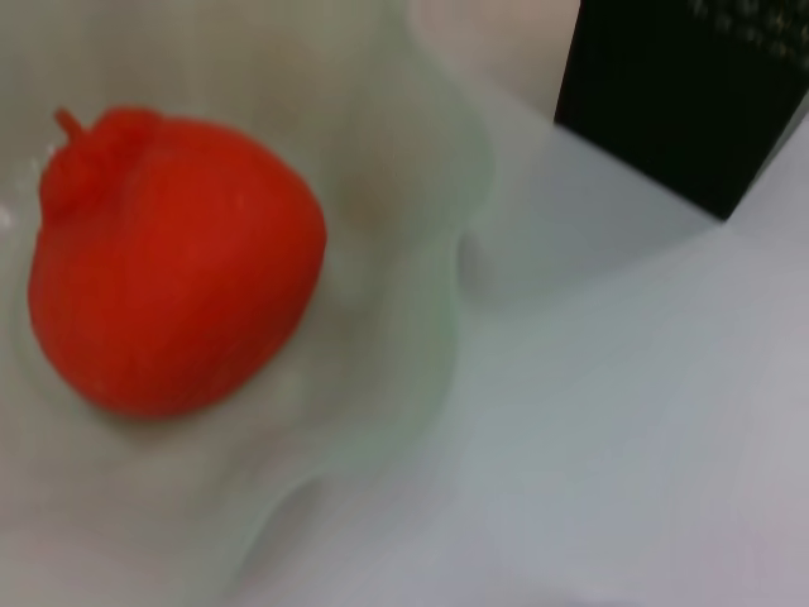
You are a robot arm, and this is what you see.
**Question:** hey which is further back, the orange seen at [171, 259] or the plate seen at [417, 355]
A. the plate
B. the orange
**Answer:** A

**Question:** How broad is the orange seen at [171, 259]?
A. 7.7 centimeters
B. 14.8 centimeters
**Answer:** A

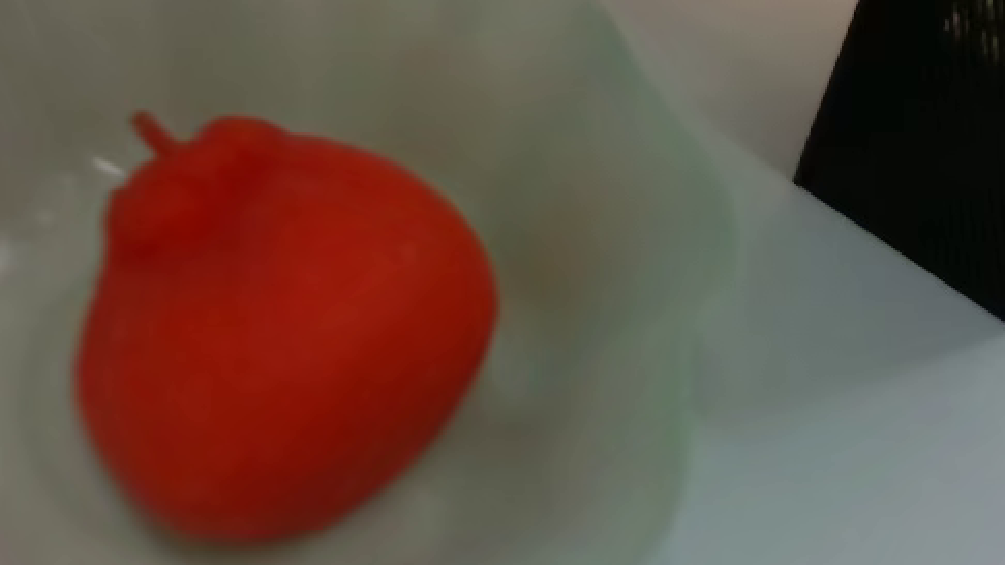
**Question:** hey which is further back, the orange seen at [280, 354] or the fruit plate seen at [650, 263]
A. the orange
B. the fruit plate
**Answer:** B

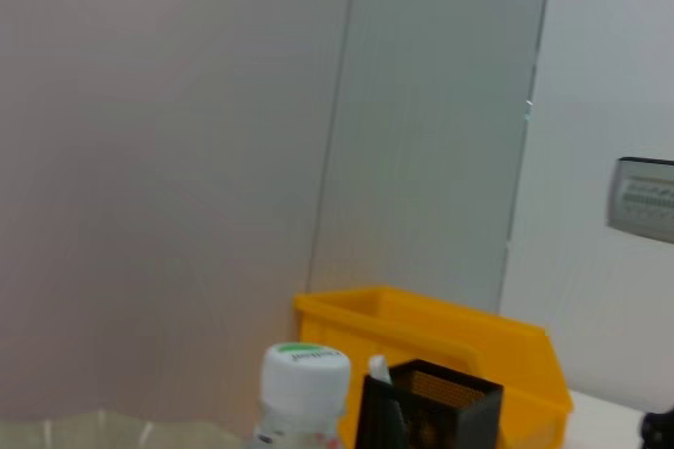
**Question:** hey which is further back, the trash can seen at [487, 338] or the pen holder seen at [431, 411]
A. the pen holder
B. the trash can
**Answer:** B

